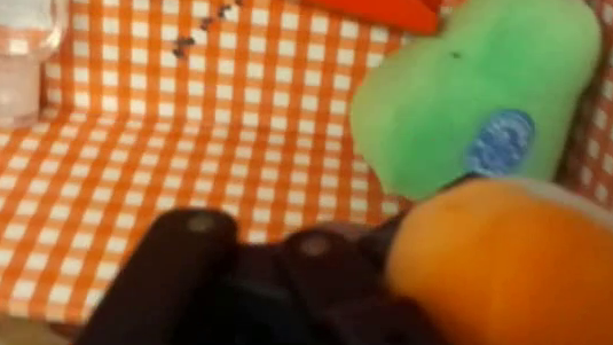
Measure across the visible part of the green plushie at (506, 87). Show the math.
Physical span: about 8.3 cm
Endpoints: (381, 188), (595, 17)
Span in the image = sqrt((595 - 381)^2 + (188 - 17)^2) = 274 px
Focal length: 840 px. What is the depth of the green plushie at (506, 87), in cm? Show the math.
Distance from the camera = focal length * physical span / span in the image = 840 * 8.3 / 274 = 25.4 cm
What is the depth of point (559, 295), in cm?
11.2
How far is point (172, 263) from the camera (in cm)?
12.0
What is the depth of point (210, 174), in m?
0.293
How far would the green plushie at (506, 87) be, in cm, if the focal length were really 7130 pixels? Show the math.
Distance from the camera = focal length * physical span / span in the image = 7130 * 8.3 / 274 = 216.0 cm
